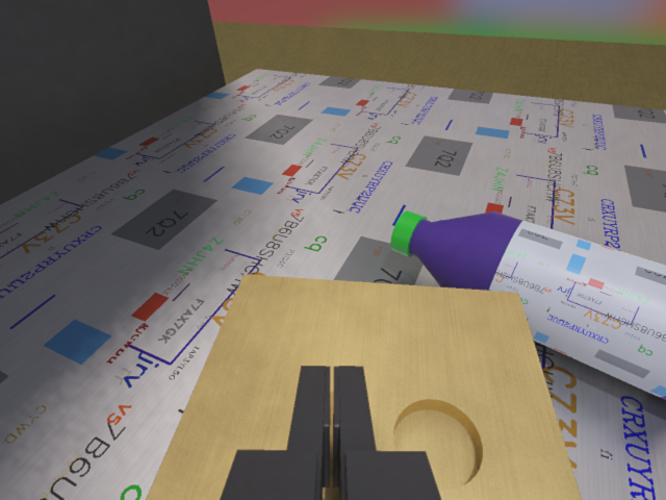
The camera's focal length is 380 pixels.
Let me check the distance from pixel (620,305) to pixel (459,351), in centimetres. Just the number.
8.4

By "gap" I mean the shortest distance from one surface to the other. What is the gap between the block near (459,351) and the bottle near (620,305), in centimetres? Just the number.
0.5

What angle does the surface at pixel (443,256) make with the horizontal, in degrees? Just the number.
66

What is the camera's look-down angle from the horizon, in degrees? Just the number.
41

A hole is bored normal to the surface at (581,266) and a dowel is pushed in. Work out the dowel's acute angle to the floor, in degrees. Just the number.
71

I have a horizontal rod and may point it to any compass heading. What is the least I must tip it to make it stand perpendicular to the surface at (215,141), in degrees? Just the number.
90

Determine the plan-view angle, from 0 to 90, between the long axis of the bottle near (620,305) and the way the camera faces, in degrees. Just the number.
51

